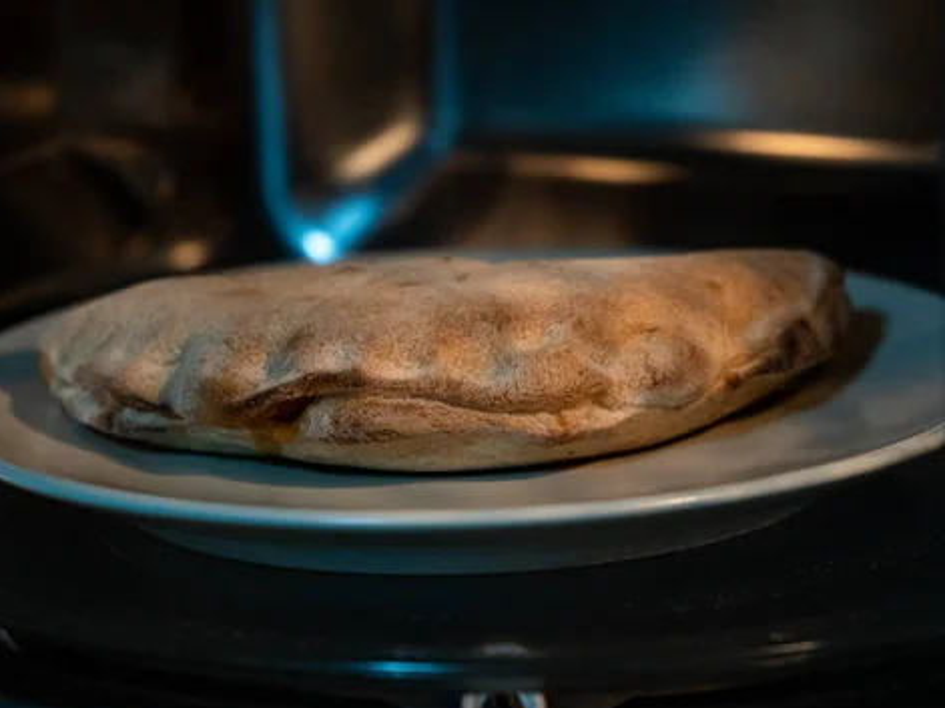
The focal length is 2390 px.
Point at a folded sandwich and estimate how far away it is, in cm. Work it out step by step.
Pixel: (444, 354)
Edges: (47, 378), (841, 335)
Apparent size = sqrt((841 - 47)^2 + (378 - 335)^2) = 795 px
True size ≈ 18.5 cm
Distance = focal length * true size / apparent size = 2390 * 18.5 / 795 = 55.6 cm
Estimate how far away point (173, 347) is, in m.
0.574
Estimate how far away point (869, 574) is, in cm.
51.8
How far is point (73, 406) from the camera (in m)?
0.587
